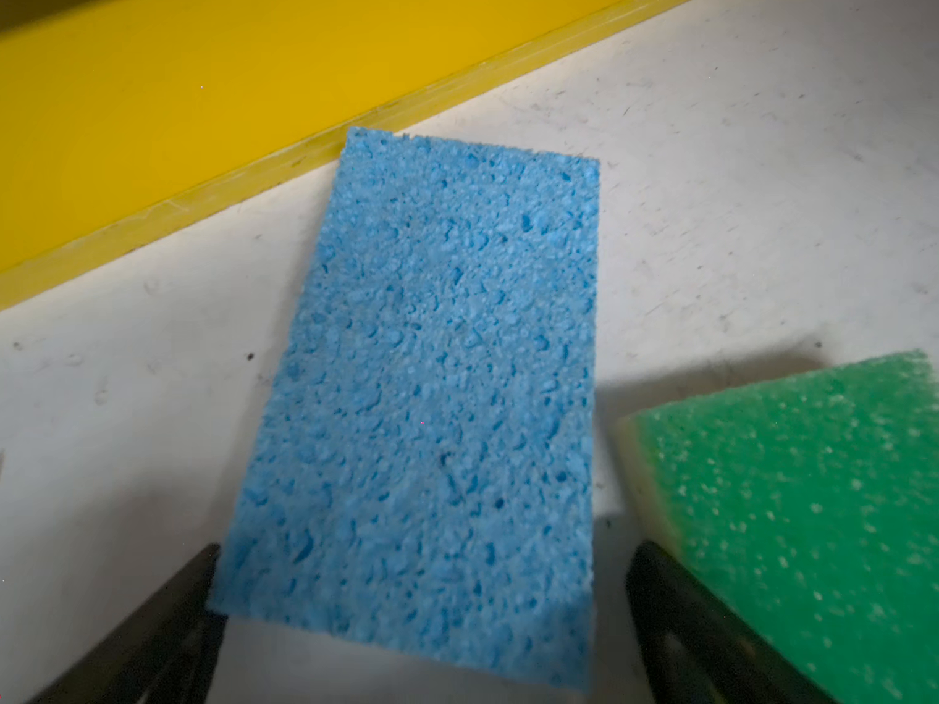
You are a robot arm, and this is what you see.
Working right-to-left across the frame, which of the blue sponge at pixel (x=414, y=525) and the bright green sponge at pixel (x=813, y=486) gets handled last, the bright green sponge at pixel (x=813, y=486) or the blue sponge at pixel (x=414, y=525)?
Options: the blue sponge | the bright green sponge
the blue sponge
To widen the gap between the bright green sponge at pixel (x=813, y=486) and the blue sponge at pixel (x=414, y=525) by moving only the bright green sponge at pixel (x=813, y=486), should it be shoved right or left in the image?
Options: right | left
right
